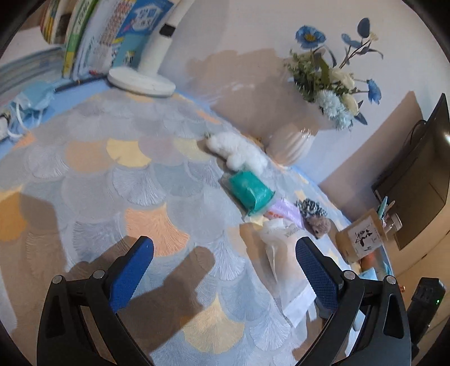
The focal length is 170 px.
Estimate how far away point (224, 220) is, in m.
0.183
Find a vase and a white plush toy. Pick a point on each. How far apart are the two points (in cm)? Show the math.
Vase: at (291, 142), depth ≈ 34.8 cm
White plush toy: at (241, 154), depth ≈ 23.6 cm
Offset across the image ≈ 13.4 cm
Depth offset = 34.8 − 23.6 = 11.2 cm
Straight-line distance = √(offset across the image² + depth offset²) = √(13.4² + 11.2²) = 17.5 cm
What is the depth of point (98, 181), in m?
0.121
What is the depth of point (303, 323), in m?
0.141
